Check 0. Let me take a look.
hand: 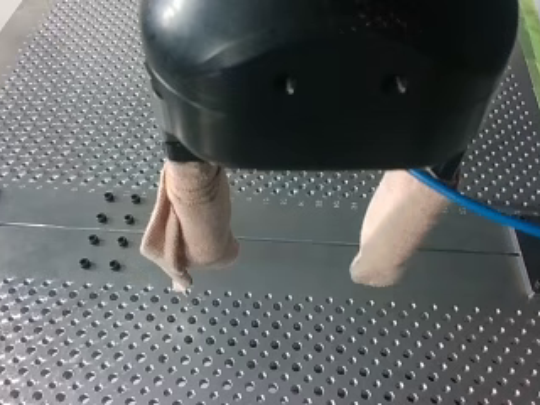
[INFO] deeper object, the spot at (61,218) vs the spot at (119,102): the spot at (119,102)
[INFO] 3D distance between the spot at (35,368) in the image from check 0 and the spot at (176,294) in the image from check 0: 5.4 in
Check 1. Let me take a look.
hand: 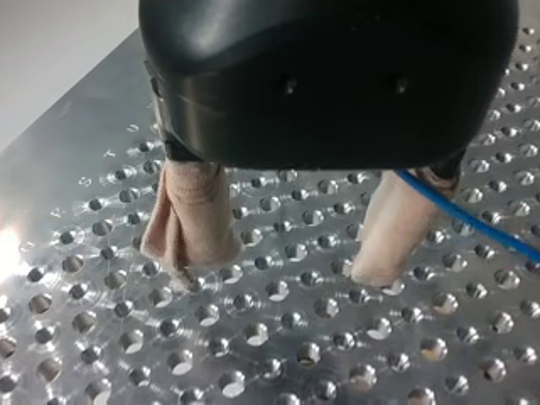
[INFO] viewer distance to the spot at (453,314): 7.5 in
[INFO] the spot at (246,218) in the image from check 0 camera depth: 22.2 in
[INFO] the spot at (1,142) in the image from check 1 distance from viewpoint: 10.1 in
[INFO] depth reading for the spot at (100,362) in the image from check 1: 7.1 in
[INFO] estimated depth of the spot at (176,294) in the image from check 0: 19.7 in
